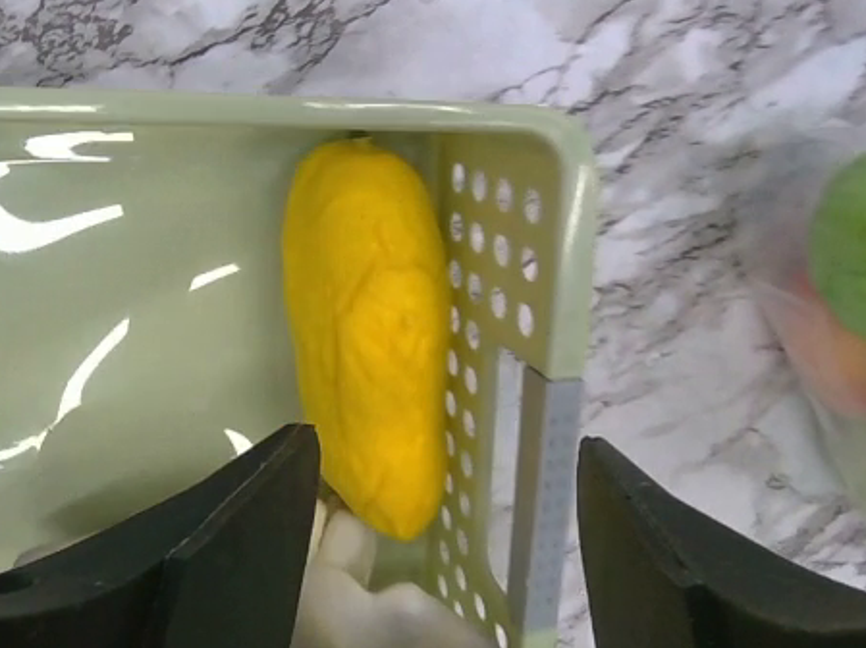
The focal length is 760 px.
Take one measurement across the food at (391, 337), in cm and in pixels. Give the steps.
Actual size ≈ 4.6 cm
Endpoints: (295, 349), (448, 331)
Size in pixels = √((448 − 295)² + (349 − 331)²) = 154 px
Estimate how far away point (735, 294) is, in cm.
30.2
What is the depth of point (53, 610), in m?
0.062
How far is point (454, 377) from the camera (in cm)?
23.9
